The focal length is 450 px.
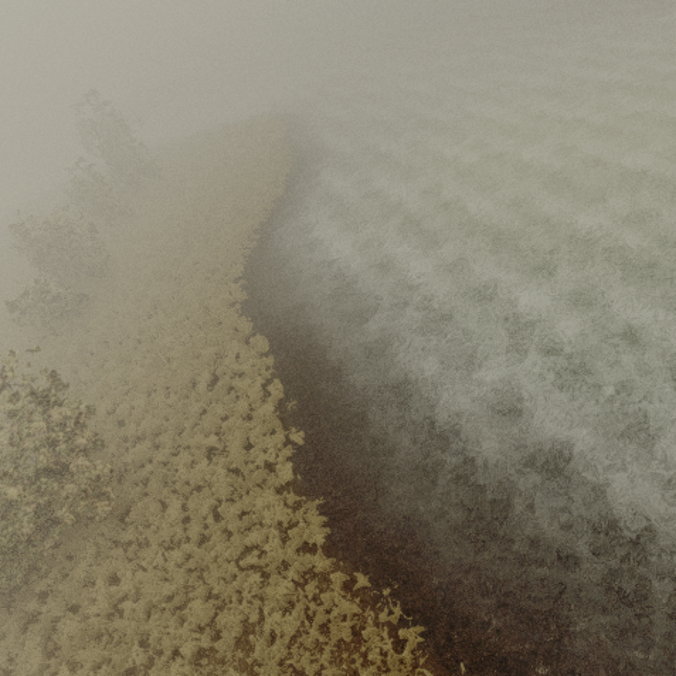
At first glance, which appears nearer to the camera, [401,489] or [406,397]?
[401,489]

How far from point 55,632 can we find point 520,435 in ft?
44.6

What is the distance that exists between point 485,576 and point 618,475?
13.3ft

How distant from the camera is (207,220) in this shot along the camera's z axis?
29.0m

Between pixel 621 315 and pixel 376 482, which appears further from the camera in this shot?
pixel 621 315

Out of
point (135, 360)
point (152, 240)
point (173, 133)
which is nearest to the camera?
point (135, 360)

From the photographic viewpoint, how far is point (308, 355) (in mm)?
17555

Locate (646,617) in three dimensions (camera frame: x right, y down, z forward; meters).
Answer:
(6.07, 5.43, 9.08)

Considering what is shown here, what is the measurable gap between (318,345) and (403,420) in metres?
5.11

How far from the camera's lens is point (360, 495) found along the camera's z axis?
42.2ft

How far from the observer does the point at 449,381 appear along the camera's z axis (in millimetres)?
14564

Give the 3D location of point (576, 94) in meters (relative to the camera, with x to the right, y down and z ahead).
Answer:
(15.11, -15.48, 26.89)

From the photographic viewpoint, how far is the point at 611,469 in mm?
11148

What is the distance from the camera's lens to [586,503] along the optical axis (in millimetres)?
10821

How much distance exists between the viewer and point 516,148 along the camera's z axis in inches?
962

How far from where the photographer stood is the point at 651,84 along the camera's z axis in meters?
24.7

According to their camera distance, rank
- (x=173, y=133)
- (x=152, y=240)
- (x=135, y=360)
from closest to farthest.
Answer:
(x=135, y=360), (x=152, y=240), (x=173, y=133)

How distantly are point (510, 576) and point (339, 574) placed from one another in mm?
3921

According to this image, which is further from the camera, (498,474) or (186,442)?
(186,442)

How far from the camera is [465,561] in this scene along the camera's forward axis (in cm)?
1084
